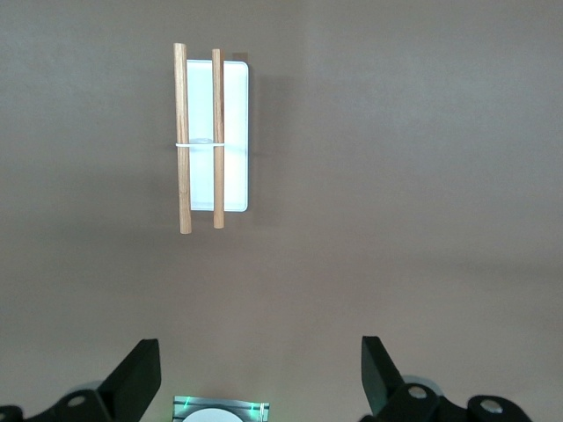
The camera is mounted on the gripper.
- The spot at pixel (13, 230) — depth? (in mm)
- 595 millimetres
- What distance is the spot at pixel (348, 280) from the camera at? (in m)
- 0.627 metres
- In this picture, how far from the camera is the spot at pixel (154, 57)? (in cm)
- 52.8 centimetres
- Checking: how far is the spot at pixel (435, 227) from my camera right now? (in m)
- 0.604 metres
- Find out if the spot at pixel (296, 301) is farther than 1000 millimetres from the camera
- No
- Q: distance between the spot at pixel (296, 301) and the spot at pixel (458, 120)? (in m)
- 0.422 metres
